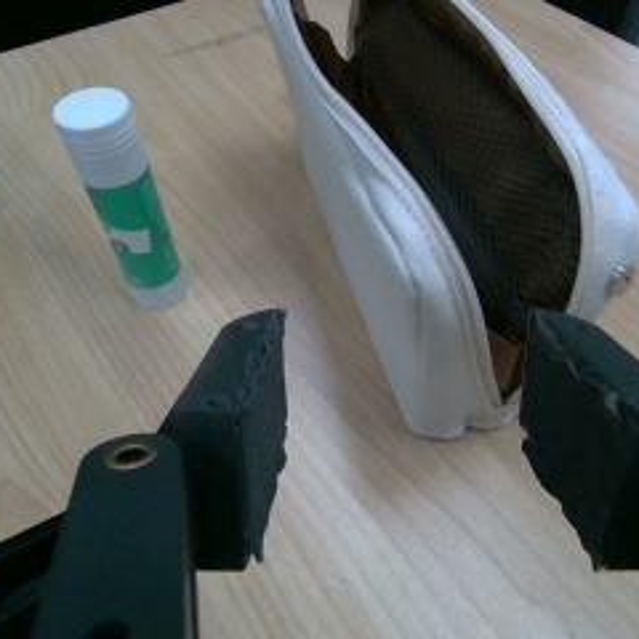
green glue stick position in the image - (123, 201)
